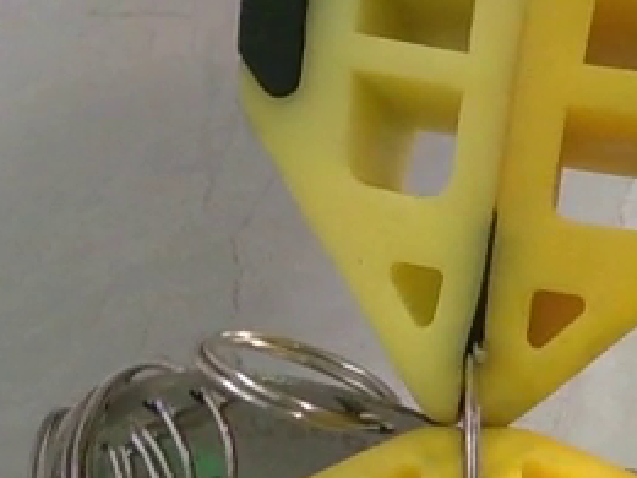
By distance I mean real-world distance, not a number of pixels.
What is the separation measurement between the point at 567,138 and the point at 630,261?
0.043ft

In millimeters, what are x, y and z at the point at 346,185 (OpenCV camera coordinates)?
(3, -5, 89)

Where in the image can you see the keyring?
(148, 466)

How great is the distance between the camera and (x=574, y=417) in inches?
10.41

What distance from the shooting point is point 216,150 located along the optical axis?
344mm

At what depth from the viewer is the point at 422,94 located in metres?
0.087

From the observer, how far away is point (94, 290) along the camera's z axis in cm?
31.7

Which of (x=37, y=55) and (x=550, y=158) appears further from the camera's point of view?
(x=37, y=55)

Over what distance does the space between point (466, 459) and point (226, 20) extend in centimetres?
32.1

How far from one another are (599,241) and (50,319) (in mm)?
255

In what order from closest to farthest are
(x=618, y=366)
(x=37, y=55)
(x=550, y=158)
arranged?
(x=550, y=158) → (x=618, y=366) → (x=37, y=55)

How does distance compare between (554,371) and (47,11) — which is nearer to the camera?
(554,371)

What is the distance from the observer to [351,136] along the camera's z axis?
3.50 inches

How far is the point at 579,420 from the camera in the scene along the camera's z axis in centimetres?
26.4

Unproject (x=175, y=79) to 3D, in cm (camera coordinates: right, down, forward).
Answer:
(-5.3, -6.0, 36.8)

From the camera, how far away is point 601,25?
0.083m

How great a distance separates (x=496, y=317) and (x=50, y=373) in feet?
0.775

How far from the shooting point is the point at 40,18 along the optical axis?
0.401 meters
